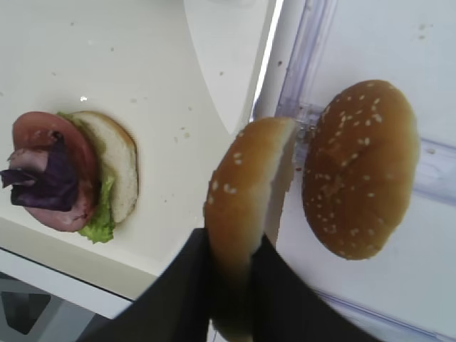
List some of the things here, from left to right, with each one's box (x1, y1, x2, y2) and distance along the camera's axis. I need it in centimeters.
white cutting board: [0, 0, 232, 298]; 23.6 cm
clear plastic container: [276, 0, 456, 341]; 23.9 cm

